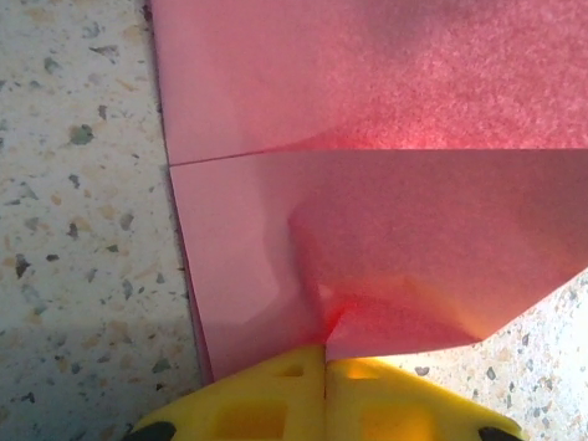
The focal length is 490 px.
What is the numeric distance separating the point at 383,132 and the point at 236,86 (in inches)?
1.11

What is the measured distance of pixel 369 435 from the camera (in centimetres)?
7.2

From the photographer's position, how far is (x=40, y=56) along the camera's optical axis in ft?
0.261

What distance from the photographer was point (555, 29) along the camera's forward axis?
0.070 meters

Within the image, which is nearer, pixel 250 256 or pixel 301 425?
pixel 301 425

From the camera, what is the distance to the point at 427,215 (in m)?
0.079

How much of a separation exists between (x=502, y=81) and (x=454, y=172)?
0.054 feet

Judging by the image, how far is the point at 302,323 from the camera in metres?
0.092

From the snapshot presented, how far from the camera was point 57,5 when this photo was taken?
8.1 cm

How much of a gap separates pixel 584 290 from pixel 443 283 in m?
0.089

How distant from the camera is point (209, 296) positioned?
0.290ft

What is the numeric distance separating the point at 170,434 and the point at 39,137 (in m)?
0.050

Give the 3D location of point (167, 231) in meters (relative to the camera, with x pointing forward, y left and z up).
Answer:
(0.088, 0.022, -0.002)

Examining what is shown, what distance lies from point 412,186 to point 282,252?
2.7 centimetres

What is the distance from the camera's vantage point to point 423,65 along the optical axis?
8.2 cm

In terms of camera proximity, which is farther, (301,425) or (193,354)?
(193,354)

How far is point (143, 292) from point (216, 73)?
0.134 ft

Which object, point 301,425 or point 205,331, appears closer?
point 301,425

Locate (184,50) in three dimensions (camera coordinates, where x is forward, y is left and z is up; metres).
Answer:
(0.086, 0.020, 0.031)

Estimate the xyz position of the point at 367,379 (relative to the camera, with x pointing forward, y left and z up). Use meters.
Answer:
(0.078, -0.012, -0.025)

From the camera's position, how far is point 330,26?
8.8cm
